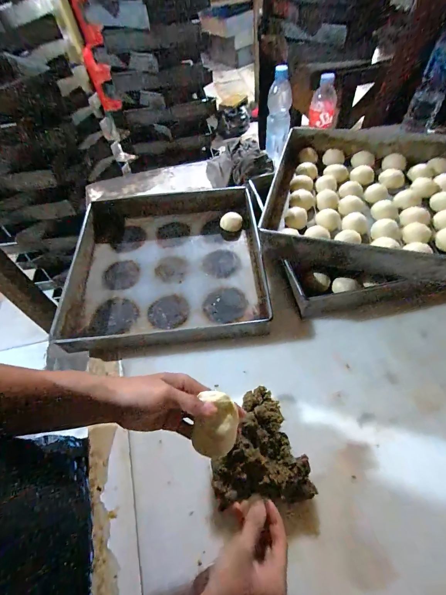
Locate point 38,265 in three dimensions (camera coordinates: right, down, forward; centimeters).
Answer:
(-90.1, -15.7, 139.8)

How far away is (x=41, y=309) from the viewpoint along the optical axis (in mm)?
1376

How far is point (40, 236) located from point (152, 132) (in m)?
0.809

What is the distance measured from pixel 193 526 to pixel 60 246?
129.5 centimetres

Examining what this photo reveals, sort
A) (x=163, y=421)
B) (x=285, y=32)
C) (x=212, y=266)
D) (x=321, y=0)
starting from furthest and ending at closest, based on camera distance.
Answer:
(x=285, y=32)
(x=321, y=0)
(x=212, y=266)
(x=163, y=421)

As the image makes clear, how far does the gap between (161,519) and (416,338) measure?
0.501m

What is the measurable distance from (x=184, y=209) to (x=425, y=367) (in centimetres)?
63.4

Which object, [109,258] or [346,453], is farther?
[109,258]

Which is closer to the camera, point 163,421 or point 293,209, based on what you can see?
point 163,421

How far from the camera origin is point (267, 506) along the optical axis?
37.6 cm

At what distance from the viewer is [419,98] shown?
897 millimetres

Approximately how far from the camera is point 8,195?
1.084 m

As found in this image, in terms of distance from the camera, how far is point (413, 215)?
0.601 m

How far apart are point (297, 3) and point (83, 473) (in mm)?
1910

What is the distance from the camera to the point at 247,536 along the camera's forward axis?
1.071 feet

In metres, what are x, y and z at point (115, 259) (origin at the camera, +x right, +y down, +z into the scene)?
(-0.265, -0.094, 0.708)

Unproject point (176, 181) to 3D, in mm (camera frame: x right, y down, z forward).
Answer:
(-142, -356, 883)

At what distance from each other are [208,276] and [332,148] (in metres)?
0.488

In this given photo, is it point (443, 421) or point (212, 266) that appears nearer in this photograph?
point (443, 421)

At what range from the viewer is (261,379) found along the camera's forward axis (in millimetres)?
514

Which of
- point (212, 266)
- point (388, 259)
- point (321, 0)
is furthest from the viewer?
point (321, 0)

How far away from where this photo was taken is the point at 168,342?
0.560 metres

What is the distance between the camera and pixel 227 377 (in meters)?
0.524
